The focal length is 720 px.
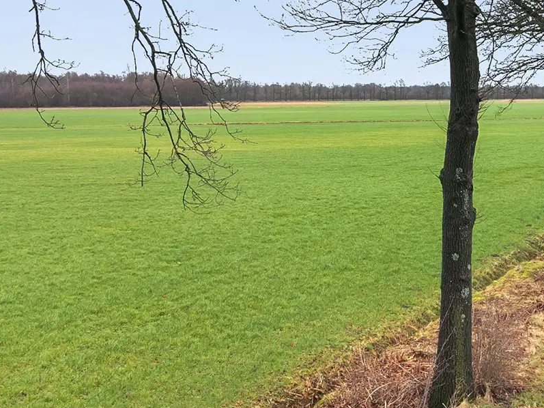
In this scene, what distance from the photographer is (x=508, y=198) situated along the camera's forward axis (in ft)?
83.5

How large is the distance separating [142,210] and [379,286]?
41.9 feet

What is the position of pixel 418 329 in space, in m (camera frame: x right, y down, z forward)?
(2.59, 2.14, 12.61)

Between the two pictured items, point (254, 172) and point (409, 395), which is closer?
point (409, 395)

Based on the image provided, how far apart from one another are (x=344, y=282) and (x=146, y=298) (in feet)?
13.3

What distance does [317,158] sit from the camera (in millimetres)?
42776

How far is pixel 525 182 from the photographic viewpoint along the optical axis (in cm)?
2994

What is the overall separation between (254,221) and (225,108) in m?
17.3

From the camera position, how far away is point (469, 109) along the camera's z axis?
737 centimetres

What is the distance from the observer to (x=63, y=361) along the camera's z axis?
1176cm

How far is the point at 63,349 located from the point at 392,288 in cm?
644

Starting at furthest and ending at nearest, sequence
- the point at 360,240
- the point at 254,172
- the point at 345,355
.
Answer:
the point at 254,172
the point at 360,240
the point at 345,355

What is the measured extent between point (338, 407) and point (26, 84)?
17.7ft

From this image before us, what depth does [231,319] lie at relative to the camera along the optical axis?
530 inches

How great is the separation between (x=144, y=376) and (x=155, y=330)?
203 centimetres

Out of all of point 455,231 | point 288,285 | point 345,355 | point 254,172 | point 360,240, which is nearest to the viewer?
point 455,231

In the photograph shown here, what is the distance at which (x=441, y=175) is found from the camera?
311 inches

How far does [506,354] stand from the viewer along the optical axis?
28.9 feet

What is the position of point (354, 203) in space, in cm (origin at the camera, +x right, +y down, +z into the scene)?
(304, -6, 2581)

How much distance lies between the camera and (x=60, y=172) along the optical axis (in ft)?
125

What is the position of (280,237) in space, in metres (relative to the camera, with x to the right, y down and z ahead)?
(0.30, 0.86, 20.28)

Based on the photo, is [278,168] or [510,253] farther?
[278,168]
